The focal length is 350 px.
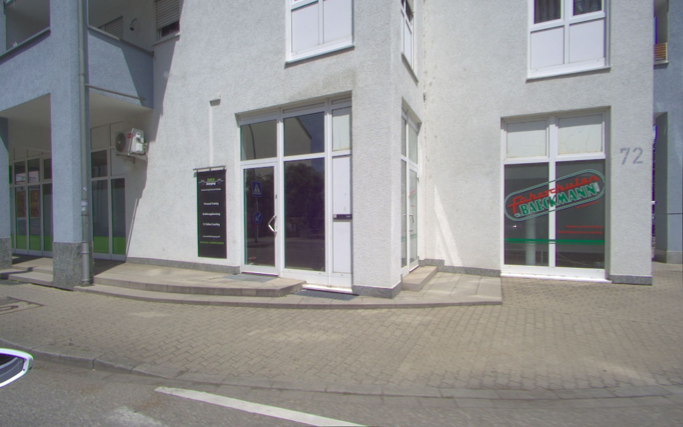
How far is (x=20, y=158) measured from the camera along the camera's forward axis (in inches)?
461

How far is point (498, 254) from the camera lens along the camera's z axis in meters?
7.64

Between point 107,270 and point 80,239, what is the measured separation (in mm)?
1093

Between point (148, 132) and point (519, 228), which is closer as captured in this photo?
point (519, 228)

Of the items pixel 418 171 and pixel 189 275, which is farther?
pixel 418 171

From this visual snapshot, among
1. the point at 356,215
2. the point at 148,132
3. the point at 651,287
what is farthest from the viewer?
the point at 148,132

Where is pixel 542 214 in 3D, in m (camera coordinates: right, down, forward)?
(4.24, -0.12, 7.40)

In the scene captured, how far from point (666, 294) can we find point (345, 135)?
6076 millimetres

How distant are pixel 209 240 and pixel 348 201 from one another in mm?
3411

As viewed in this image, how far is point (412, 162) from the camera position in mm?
8047

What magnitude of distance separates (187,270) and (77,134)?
11.1ft

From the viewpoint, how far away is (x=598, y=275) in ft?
23.0

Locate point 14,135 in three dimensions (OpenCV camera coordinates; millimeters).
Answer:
(-8809, -2178, 9397)

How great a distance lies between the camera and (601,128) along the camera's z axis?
22.9 feet

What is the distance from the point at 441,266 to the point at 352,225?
122 inches

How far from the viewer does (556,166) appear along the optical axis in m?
7.25

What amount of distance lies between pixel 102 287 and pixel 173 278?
1364 mm

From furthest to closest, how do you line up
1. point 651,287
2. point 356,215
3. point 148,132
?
point 148,132
point 651,287
point 356,215

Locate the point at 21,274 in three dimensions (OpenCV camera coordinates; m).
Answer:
(-7.35, 1.21, 8.01)

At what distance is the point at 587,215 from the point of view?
23.2 feet

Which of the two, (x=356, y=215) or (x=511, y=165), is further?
(x=511, y=165)

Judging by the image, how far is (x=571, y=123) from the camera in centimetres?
717

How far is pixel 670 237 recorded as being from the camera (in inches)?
359
